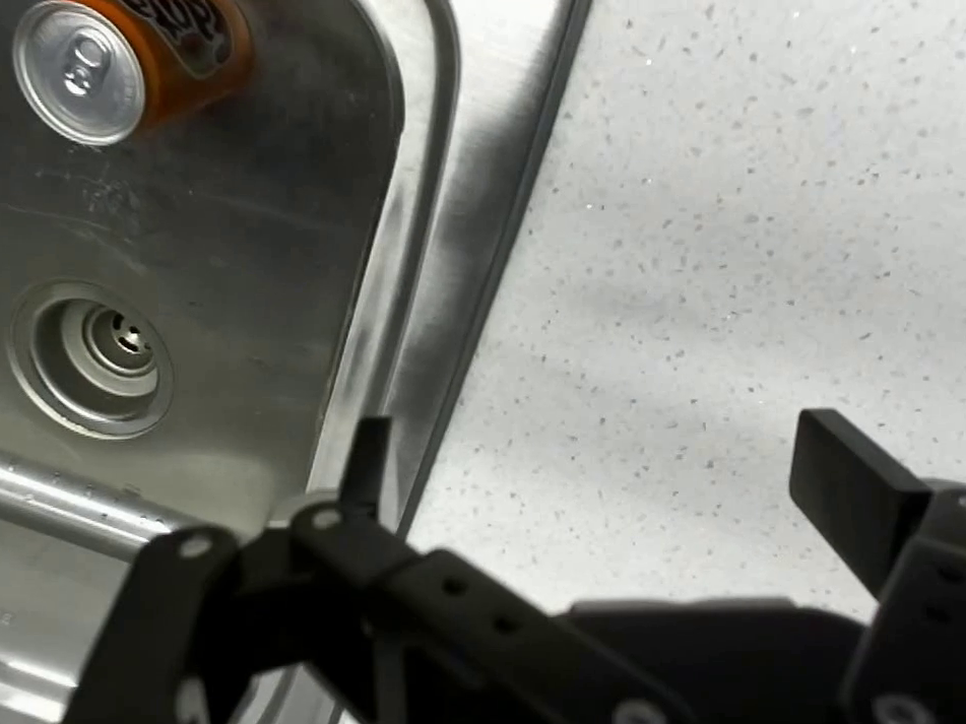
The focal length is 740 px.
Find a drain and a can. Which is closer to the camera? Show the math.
Drain: at (85, 348), depth: about 51.2 cm
Can: at (126, 62), depth: about 28.5 cm
Comparison: 28.5 < 51.2
Answer: can
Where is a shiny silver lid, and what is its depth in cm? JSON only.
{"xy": [71, 52], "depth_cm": 28.6}
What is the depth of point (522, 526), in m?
0.33
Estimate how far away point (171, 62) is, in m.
0.30
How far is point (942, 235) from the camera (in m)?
0.25
